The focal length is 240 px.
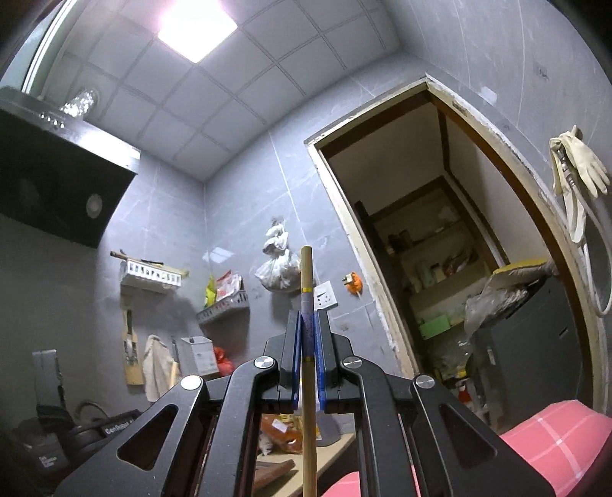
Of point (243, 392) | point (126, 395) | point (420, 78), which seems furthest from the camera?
point (420, 78)

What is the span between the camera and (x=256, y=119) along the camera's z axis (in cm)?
122.4

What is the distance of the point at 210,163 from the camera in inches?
55.04

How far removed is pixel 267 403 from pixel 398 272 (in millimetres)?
2018

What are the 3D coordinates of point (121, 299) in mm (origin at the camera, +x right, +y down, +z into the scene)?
(-705, 168, 695)

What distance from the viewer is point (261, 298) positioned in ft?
3.16

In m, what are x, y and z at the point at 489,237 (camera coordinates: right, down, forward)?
(1.484, -0.141, 1.447)

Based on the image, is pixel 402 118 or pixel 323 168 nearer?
pixel 323 168

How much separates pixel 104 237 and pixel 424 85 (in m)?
1.64

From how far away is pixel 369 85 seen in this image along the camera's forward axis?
976 mm

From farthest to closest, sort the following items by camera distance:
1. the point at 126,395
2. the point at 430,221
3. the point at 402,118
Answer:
the point at 430,221 > the point at 402,118 > the point at 126,395

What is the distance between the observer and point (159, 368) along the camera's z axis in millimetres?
669

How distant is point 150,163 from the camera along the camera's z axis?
1.12 m

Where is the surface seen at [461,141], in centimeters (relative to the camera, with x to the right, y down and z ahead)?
(102.5, -73.9, 113.9)

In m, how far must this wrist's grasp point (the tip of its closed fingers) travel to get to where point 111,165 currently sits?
0.65

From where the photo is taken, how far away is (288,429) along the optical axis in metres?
0.62

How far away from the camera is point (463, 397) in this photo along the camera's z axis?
109.9cm

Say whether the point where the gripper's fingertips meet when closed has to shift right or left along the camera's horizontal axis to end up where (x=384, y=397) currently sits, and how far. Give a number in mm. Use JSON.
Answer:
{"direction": "right", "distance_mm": 23}

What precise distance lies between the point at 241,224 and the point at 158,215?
45.9 centimetres

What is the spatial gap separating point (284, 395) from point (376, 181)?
2.09 m

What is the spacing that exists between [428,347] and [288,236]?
4.864 feet

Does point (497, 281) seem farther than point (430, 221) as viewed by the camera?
No

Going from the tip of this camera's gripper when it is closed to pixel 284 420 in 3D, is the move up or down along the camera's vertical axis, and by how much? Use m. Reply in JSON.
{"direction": "down", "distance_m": 0.551}

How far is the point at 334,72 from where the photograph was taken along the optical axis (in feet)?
3.44

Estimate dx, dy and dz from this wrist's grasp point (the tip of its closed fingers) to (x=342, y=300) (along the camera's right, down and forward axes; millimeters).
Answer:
(132, 117, 656)

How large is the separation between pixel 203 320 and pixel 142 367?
38.0 centimetres

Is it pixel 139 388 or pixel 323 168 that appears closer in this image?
pixel 139 388
